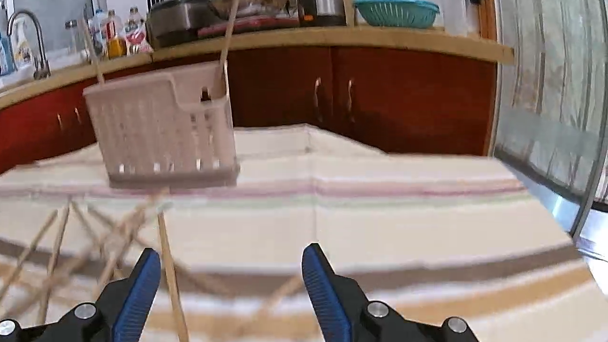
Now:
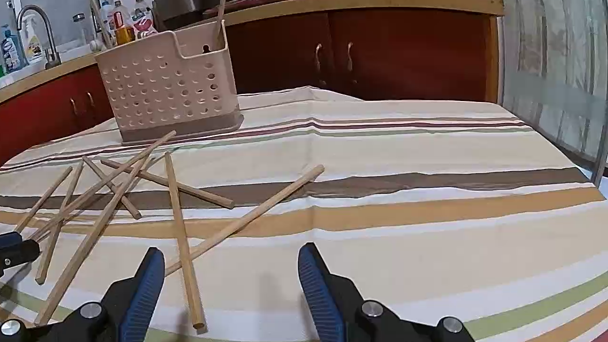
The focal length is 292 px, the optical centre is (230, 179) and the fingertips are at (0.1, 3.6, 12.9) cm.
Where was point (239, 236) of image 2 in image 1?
[243, 338]
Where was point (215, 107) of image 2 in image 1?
[212, 161]
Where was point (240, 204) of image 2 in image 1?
[240, 295]
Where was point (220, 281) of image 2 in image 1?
out of view
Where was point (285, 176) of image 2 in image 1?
[286, 262]
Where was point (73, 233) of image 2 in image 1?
[63, 306]
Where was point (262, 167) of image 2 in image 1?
[261, 246]
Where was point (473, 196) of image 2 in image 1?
[472, 291]
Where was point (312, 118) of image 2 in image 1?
[314, 180]
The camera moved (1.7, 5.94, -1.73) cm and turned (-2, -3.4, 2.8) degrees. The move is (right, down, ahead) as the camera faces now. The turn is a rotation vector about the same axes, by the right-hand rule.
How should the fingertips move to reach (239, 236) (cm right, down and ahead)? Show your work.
Same point in image 1: (243, 338)
Lens distortion: too large to triangulate
Depth by eye ≈ 19.0 cm
Right of the camera = (x − centre x) × depth ÷ focal length = (239 − 230) × 19.0 ÷ 292 = 0.6 cm
Down from the camera = (y − centre y) × depth ÷ focal length = (236 − 179) × 19.0 ÷ 292 = 3.7 cm
From the fingertips = (right, down, depth) − fingertips = (0.6, 3.7, 19.0) − (0.1, 3.6, 12.9) = (0.5, 0.1, 6.1) cm
If I closed now, would that point be between the fingertips? no
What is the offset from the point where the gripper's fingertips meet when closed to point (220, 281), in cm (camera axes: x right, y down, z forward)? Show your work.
Same point in image 1: out of view, so can't triangulate
Depth by eye ≈ 15.9 cm
Right of the camera ≈ -0.5 cm
Down from the camera ≈ 5.8 cm
From the fingertips = (right, down, depth) − fingertips = (-0.5, 5.8, 15.9) − (0.1, 3.6, 12.9) = (-0.6, 2.2, 3.0) cm
If I closed now, would that point be between the fingertips? no
